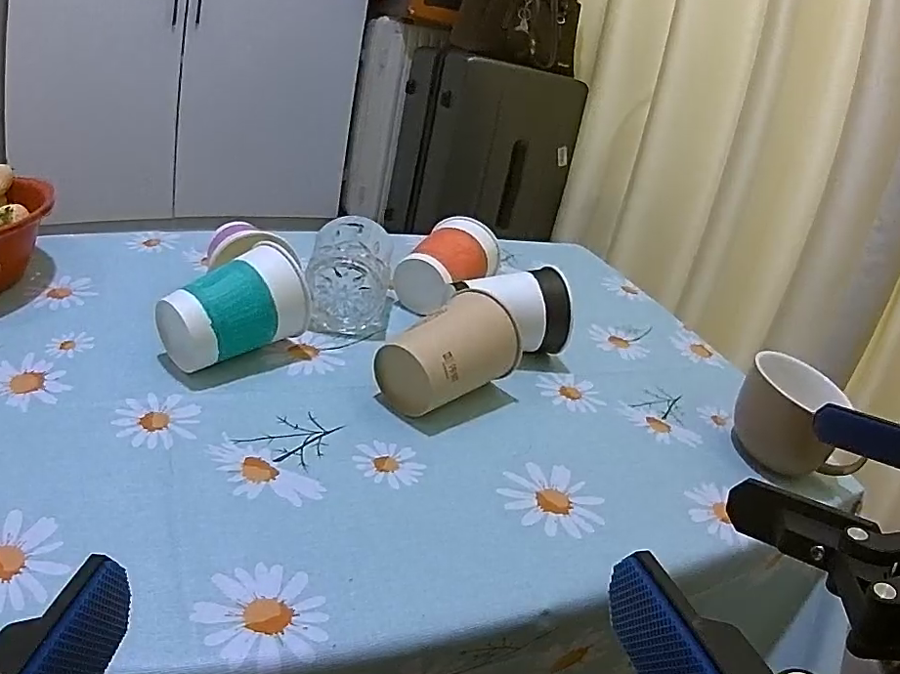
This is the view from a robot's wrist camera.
**If a strip of tape covers one side edge of the picture far enough to hide the teal-banded cup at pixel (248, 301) but not the beige mug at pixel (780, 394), which edge is it on: right or left?**
left

**If the robot clears objects from left to right in the image, which does it pick first, the teal-banded cup or the beige mug?**
the teal-banded cup

